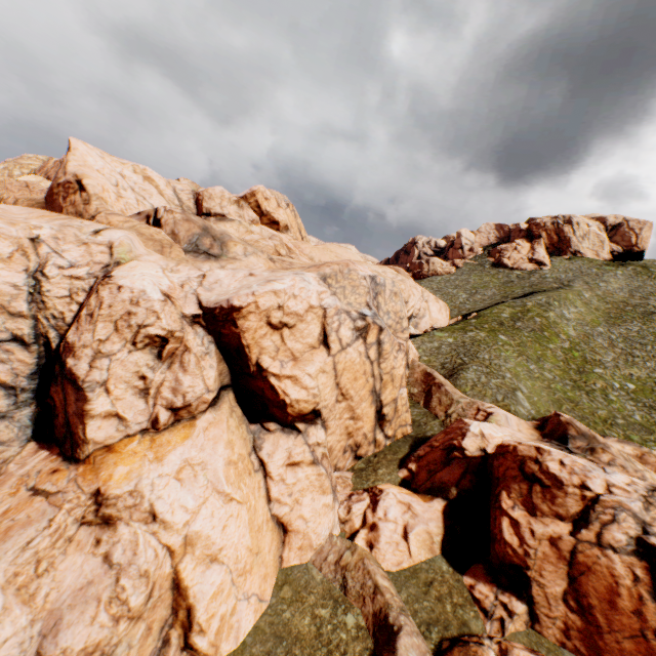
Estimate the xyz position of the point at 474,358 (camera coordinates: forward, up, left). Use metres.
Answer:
(39.81, -3.67, -17.73)

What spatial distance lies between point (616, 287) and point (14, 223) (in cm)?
8930

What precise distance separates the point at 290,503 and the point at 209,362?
9659 millimetres

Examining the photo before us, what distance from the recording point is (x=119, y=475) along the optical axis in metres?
15.5

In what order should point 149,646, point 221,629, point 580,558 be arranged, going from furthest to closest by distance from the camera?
1. point 580,558
2. point 221,629
3. point 149,646

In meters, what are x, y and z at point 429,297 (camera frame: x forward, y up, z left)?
(51.59, 4.76, -16.04)

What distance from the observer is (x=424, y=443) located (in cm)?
2775

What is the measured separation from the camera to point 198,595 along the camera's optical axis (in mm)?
14250

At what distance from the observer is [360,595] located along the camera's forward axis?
53.5 ft

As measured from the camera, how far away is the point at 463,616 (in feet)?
51.5

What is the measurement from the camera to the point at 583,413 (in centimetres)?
3419

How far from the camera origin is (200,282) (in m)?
23.8

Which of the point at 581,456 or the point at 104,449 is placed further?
the point at 581,456

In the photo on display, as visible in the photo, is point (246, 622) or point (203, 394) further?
point (203, 394)

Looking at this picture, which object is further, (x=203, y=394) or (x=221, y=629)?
(x=203, y=394)

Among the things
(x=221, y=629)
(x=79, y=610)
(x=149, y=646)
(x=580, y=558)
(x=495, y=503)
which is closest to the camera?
(x=79, y=610)

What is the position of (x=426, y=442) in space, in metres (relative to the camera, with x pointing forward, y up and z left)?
(27.72, -9.66, -8.36)

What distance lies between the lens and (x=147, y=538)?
13.9m

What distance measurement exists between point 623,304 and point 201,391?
7245 cm

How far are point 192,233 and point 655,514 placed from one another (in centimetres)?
3496

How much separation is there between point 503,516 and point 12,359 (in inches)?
1175

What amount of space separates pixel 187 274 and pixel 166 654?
2063 cm

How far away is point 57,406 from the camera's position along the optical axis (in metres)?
19.2
